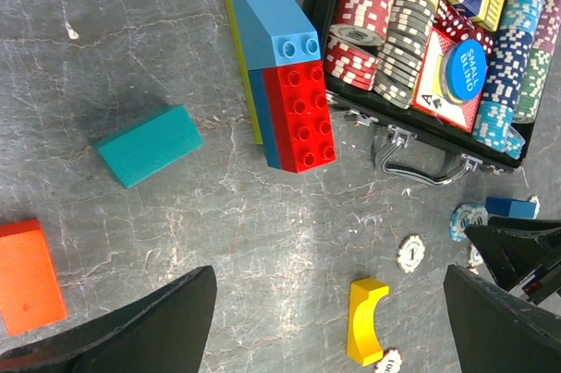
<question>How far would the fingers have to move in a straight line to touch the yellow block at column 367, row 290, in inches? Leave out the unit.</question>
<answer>8.4</answer>
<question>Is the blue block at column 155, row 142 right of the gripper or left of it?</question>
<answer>left</answer>
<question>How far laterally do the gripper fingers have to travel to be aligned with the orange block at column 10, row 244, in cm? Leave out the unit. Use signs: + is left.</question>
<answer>15.1</answer>
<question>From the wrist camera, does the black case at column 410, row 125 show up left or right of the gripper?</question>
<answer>right</answer>
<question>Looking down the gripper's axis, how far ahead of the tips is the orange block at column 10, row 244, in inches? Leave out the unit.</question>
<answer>1.2</answer>
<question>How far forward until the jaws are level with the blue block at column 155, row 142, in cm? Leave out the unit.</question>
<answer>9.2</answer>
